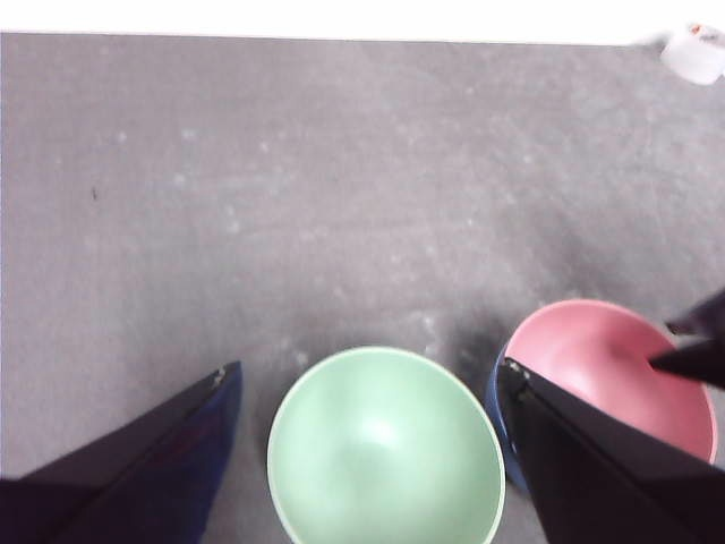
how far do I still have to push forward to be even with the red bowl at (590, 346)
about 26.3 centimetres

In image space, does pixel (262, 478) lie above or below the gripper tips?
below

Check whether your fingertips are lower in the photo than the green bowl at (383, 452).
no

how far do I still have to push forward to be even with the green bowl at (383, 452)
about 20.0 centimetres

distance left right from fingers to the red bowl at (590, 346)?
right: 18.1 centimetres

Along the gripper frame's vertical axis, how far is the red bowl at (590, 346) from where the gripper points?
down: 13.4 centimetres

